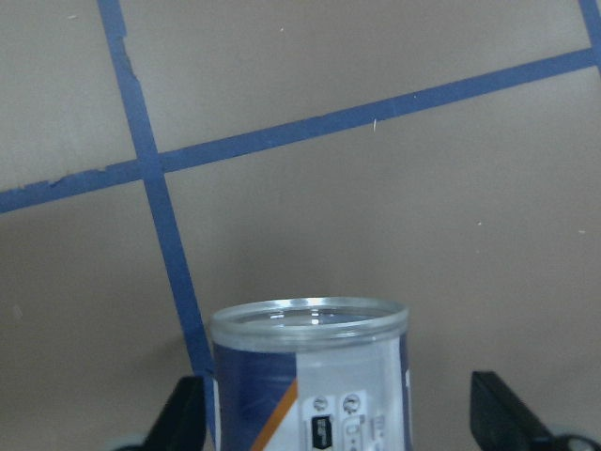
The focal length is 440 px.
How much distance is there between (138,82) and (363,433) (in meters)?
0.178

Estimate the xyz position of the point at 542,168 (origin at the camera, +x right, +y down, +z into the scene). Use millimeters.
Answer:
(121, -29, 218)

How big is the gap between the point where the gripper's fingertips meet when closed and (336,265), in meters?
0.063

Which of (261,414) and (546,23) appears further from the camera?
(546,23)

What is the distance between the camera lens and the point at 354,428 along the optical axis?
0.134m

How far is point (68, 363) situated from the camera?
0.199m

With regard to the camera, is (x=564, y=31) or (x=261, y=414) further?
(x=564, y=31)

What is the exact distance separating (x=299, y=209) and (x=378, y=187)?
1.59 inches

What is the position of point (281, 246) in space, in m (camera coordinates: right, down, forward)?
(-0.010, 0.009, 0.207)

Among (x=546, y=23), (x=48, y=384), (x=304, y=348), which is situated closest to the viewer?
(x=304, y=348)

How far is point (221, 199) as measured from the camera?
20.6cm

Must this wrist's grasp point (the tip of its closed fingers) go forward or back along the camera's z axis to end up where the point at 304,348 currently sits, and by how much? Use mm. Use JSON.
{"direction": "back", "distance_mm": 27}

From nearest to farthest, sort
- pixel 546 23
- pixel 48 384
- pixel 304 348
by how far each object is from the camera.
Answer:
1. pixel 304 348
2. pixel 48 384
3. pixel 546 23

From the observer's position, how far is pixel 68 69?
204mm

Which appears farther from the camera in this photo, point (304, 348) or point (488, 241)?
point (488, 241)

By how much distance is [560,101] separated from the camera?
22.0 cm

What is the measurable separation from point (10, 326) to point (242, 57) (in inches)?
6.47

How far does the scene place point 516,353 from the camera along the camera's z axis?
21.4 centimetres

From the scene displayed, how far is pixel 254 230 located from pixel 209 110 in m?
0.061

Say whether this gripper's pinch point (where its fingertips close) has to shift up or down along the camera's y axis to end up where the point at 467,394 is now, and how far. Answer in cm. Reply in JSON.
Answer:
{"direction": "down", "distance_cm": 2.3}

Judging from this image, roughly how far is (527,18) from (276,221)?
16.4 centimetres

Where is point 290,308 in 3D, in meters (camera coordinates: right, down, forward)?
(-0.005, 0.038, 0.206)

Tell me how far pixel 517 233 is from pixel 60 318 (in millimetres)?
222

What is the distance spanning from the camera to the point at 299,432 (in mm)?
132

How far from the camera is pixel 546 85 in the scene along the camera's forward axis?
0.220 m

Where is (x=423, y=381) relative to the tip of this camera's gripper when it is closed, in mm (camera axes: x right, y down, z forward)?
(46, 17, 50)

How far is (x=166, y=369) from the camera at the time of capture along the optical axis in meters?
0.202
